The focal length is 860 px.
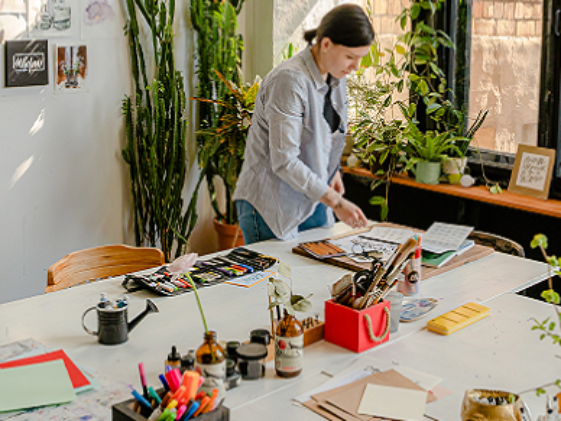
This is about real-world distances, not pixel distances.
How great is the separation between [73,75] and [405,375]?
2.62 m

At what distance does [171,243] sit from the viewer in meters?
4.52

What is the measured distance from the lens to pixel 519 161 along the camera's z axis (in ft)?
13.3

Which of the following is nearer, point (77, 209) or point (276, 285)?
point (276, 285)

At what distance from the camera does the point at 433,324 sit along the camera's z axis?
2381mm

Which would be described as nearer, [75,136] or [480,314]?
[480,314]

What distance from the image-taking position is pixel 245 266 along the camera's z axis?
288 centimetres

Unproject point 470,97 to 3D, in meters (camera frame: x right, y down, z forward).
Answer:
(0.98, -0.58, 4.37)

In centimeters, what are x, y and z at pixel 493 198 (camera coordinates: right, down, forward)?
(100, -5, 397)

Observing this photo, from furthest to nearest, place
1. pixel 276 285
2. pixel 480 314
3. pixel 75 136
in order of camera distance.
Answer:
pixel 75 136, pixel 480 314, pixel 276 285

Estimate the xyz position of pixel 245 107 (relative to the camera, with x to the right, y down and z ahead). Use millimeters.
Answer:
(-176, -515, 4315)

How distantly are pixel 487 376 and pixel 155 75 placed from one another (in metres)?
2.82

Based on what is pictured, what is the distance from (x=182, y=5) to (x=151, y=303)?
95.9 inches

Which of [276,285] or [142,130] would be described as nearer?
[276,285]

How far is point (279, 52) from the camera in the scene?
15.3ft

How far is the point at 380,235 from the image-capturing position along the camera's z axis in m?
3.24

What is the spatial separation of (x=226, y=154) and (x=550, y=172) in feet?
5.33

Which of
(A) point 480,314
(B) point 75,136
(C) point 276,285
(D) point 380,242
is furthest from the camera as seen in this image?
(B) point 75,136

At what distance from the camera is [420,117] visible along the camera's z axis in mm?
4616

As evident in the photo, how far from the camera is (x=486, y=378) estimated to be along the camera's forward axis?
2.07 m

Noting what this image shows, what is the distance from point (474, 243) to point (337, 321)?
1.16 m

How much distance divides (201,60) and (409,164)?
4.00 feet

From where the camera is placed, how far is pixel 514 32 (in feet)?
13.5
